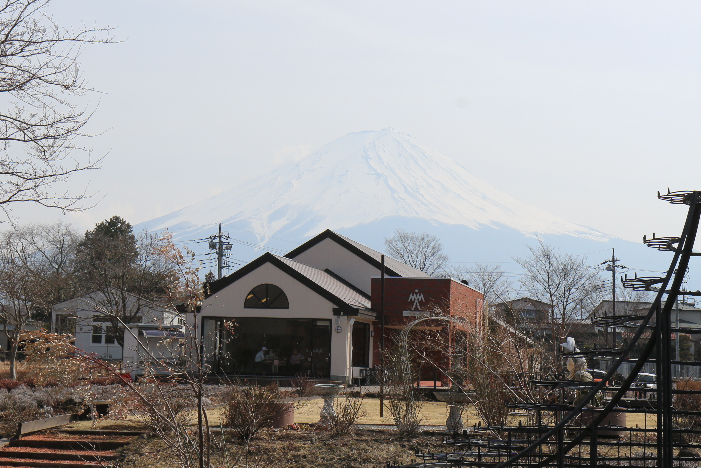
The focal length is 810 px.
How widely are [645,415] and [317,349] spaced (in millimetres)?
28429

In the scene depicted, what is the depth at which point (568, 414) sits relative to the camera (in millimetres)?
8880

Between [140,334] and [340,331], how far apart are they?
8574mm

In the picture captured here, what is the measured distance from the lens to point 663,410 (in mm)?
4572

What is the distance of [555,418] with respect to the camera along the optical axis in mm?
8875

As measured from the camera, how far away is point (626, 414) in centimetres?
2202

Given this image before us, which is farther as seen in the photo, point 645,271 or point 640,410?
point 645,271

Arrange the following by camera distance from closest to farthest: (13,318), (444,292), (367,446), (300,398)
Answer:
(367,446), (300,398), (444,292), (13,318)

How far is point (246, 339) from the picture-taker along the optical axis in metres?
37.7

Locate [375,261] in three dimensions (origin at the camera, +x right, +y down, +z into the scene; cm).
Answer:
(127, 139, 4135)

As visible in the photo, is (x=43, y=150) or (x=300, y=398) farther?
(x=300, y=398)

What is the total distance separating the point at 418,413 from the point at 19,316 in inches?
1170

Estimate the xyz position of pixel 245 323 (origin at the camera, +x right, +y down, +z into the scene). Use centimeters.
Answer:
(-484, 409, 3729)

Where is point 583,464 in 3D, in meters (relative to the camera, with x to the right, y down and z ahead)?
(1.89, 1.88, 6.75)

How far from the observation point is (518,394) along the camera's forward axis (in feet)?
43.4

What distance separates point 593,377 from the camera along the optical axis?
7.28 metres

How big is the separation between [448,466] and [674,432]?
1883 mm

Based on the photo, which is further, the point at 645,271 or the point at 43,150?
the point at 43,150

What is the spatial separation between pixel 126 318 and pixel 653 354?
42977 millimetres

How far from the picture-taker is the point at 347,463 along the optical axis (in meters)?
14.1

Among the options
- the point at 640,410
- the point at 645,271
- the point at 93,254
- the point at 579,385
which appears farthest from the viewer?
the point at 93,254

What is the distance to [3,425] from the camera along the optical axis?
57.6 feet

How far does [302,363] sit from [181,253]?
29198 millimetres
